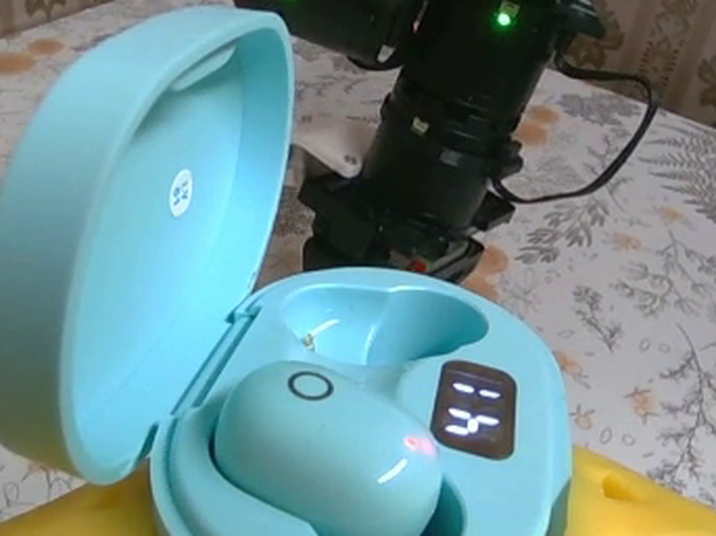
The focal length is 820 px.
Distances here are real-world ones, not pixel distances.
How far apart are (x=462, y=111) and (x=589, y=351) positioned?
18.8 cm

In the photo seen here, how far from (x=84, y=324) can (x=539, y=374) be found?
0.159 feet

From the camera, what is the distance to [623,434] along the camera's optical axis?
41.3cm

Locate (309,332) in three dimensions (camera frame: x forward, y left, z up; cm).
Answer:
(10.4, 0.6, -0.8)

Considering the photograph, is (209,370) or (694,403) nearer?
(209,370)

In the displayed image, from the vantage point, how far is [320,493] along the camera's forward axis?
0.069 m

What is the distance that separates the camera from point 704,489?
394mm

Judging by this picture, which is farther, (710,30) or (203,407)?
(710,30)

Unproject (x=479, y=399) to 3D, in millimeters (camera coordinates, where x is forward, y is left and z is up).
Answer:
(86, -12, -13)

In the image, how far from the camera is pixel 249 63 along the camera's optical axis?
9.5cm

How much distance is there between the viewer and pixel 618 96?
0.719 metres

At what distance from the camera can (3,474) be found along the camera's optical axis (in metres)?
0.347

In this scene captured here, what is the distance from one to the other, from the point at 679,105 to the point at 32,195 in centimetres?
79.1

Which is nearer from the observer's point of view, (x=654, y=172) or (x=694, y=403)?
(x=694, y=403)

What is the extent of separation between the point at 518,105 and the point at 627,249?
9.38 inches

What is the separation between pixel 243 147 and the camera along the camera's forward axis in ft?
0.345

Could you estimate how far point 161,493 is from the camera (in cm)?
7.2

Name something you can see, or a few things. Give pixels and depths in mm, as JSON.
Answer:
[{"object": "lid", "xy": [136, 249], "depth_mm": 85}]
